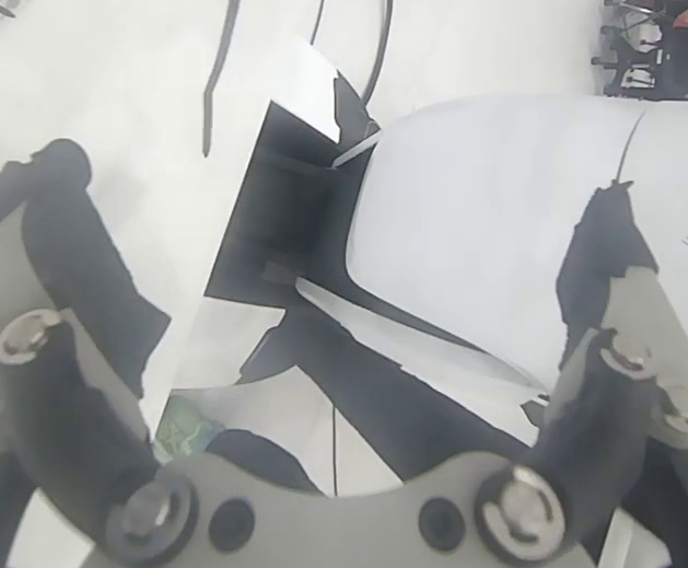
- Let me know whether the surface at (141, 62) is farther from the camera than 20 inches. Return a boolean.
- false
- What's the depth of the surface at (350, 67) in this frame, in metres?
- around 1.357 metres
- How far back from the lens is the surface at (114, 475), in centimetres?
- around 7.2 centimetres
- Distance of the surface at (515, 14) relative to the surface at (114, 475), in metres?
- around 2.514 metres
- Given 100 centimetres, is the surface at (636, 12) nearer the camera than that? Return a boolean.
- false
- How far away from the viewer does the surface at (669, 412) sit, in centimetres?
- around 8.4 centimetres
